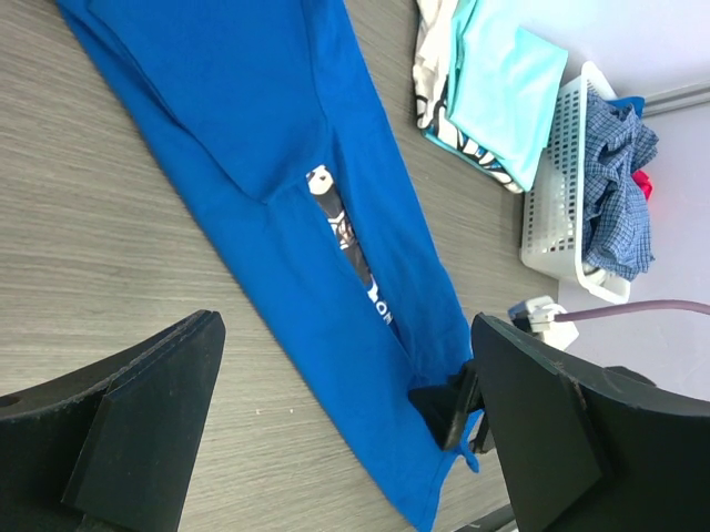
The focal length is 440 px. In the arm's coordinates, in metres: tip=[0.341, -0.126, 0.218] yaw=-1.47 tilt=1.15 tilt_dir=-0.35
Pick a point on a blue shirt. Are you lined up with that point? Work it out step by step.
Blue shirt: at (277, 144)
Spot straight below the gripper: (139, 314)
Error right in the picture ≈ 0.100 m
Error up in the picture ≈ 0.141 m
Picture right, in the arm's axes = (cos(yaw), sin(yaw)) = (cos(-1.47), sin(-1.47)) = (0.101, -0.995)
Picture up, in the arm's axes = (-sin(yaw), cos(yaw)) = (0.995, 0.101)
Move = error right · picture right + error up · picture up = 0.100 · (0.101, -0.995) + 0.141 · (0.995, 0.101) = (0.150, -0.085) m
Goal = tip + move = (0.341, -0.126) + (0.150, -0.085) = (0.491, -0.211) m
Length of the move = √(0.150² + (-0.085)²) = 0.172 m
Lined up (within 0.02 m)? 0.172 ≥ 0.02, so no
